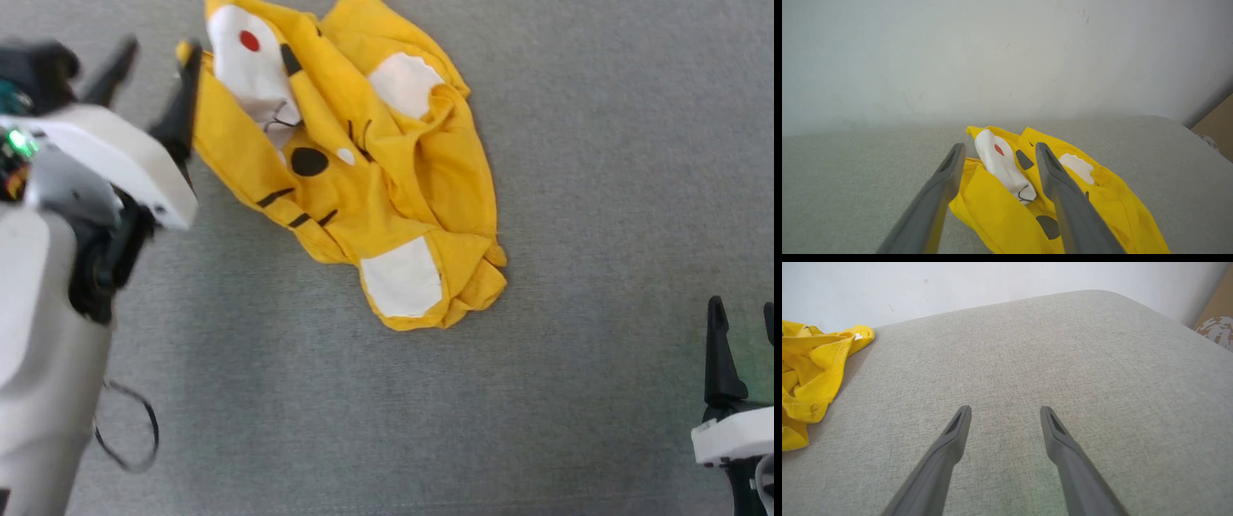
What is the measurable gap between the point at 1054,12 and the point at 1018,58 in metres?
0.115

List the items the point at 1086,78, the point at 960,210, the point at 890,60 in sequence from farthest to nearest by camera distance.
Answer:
the point at 1086,78 > the point at 890,60 > the point at 960,210

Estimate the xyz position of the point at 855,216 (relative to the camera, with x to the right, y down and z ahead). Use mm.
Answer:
(-181, 112, 202)

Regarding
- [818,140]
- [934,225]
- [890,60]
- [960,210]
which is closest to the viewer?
[934,225]

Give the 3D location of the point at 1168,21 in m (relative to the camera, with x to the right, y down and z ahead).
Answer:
(0.400, -0.251, 0.404)

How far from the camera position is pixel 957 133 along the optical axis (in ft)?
1.119

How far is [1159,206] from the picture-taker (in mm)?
273

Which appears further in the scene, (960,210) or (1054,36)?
(1054,36)

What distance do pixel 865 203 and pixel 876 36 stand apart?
0.962ft

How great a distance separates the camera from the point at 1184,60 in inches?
19.58

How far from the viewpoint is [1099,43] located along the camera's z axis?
0.412 meters

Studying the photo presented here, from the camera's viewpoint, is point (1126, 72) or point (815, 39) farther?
point (1126, 72)

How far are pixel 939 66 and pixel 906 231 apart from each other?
0.381 metres

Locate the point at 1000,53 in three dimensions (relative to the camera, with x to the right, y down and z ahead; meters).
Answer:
(-0.012, -0.154, 0.388)

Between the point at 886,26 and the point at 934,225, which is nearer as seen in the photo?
the point at 934,225

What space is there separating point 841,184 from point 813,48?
0.904ft

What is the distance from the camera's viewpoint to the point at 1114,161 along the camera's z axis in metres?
0.340

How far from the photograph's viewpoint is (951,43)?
0.354 meters

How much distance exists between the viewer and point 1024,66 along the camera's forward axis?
419 mm

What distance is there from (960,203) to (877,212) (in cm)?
10.9

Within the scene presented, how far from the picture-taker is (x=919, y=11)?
307 millimetres

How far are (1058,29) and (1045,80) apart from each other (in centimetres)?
12.3

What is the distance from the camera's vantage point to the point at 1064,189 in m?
0.072
